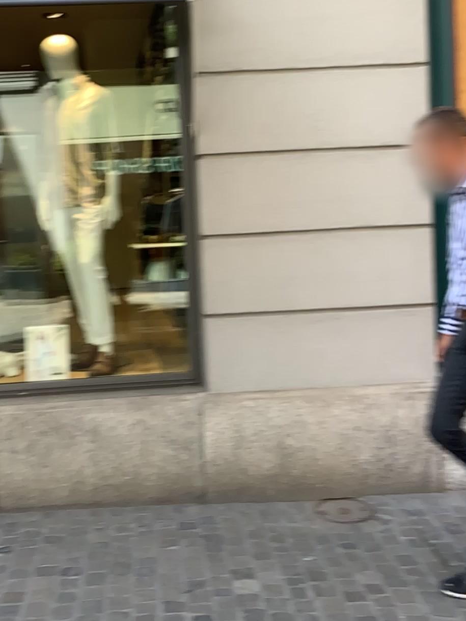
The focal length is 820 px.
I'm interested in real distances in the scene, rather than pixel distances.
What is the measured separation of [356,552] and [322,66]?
2.28 metres

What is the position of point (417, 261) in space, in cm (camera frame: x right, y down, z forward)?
(94, -25, 422)

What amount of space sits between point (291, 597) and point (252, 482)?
39.7 inches

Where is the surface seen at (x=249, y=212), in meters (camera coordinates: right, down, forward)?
(0.08, -0.49, 4.07)

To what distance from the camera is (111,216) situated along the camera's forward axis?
4.38 metres

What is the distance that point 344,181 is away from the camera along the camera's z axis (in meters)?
4.10

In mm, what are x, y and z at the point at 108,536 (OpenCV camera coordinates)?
(-571, 1024, 3799)

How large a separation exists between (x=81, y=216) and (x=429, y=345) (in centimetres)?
198

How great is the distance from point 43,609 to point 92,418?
3.65ft

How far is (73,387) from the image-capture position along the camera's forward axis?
162 inches

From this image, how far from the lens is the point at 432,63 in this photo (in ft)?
13.4

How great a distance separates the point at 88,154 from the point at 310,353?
162 cm

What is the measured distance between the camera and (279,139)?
13.2 feet

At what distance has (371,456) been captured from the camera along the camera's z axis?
4.28 m

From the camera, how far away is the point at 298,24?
3969 mm

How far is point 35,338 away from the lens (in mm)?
4452

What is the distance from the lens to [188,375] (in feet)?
13.9
